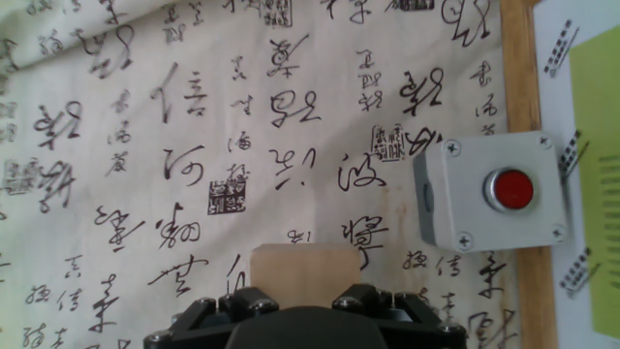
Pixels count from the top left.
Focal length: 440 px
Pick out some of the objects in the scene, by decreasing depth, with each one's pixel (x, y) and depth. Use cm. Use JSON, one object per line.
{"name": "white paper", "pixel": [153, 155], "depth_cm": 35.8}
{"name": "white paper", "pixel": [573, 316], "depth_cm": 31.1}
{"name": "green paper", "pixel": [595, 63], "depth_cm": 28.8}

